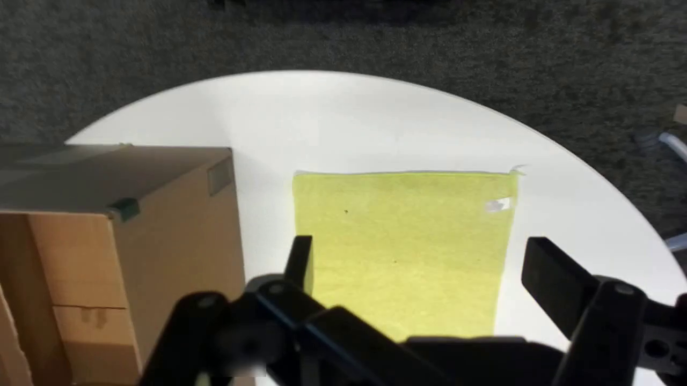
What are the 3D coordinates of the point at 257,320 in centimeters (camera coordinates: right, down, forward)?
(-2.5, 3.5, 11.1)

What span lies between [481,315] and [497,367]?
571mm

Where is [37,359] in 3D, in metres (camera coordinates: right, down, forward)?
(-0.542, 0.290, 0.693)

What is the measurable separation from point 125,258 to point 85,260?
424 millimetres

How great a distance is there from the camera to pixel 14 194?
1.233 ft

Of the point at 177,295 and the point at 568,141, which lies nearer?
the point at 177,295

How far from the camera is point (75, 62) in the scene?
4.462 feet

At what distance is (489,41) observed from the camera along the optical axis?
3.922 feet

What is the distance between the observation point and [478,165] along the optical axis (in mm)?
544

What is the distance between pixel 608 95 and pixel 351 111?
1055 mm

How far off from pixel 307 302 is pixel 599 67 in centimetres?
138.9

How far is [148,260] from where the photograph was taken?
1.250ft

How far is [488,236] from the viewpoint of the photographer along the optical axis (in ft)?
1.869

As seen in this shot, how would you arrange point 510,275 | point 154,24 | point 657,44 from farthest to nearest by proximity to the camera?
point 154,24 > point 657,44 > point 510,275

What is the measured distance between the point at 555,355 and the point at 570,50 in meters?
1.338

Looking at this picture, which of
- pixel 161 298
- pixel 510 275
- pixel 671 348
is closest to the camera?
pixel 671 348

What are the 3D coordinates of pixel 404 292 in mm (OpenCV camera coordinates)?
(92, 152, 615)

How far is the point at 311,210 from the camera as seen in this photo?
1.950 ft

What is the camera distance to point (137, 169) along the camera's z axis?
464 mm

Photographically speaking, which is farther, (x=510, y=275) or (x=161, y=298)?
(x=510, y=275)

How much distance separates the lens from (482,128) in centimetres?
52.7

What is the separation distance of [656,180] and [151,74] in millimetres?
1713

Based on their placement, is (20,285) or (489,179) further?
(20,285)
